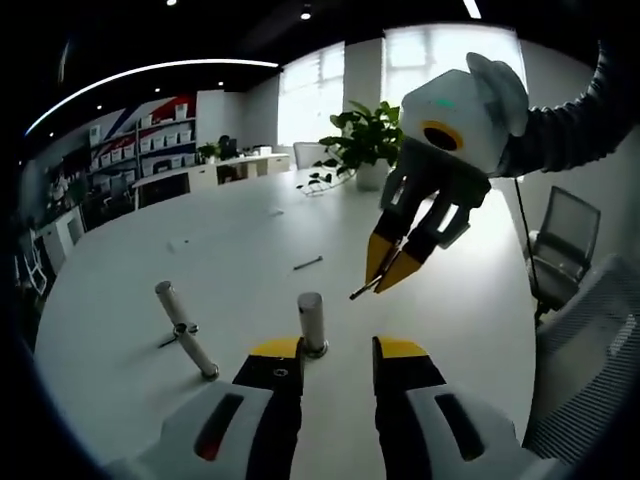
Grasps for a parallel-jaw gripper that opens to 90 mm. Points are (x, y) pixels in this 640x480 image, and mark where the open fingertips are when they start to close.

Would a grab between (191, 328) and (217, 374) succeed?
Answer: Yes

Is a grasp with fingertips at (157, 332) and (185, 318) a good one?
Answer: No

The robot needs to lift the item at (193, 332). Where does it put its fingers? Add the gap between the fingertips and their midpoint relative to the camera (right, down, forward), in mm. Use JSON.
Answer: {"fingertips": [[181, 360], [216, 344]], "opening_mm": 35, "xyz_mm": [-108, 87, 129]}

